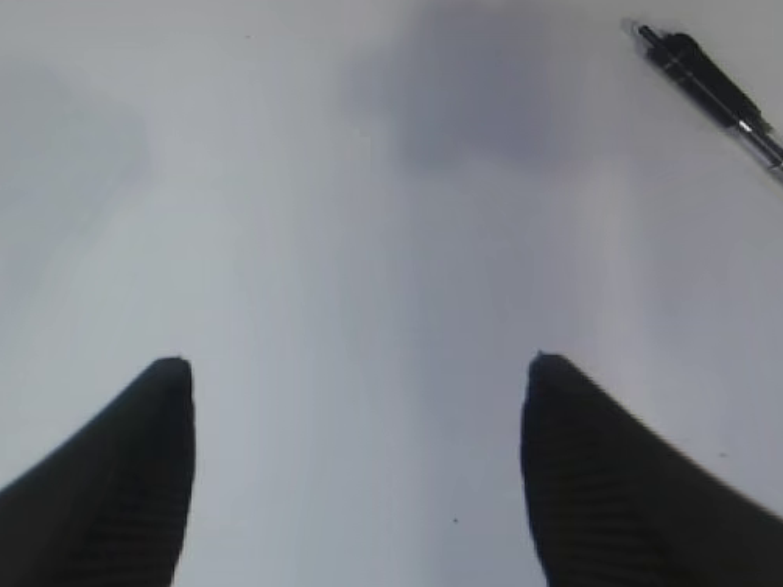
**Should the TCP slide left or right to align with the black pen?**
Right

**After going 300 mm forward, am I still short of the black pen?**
No

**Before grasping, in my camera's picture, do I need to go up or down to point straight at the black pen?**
Up

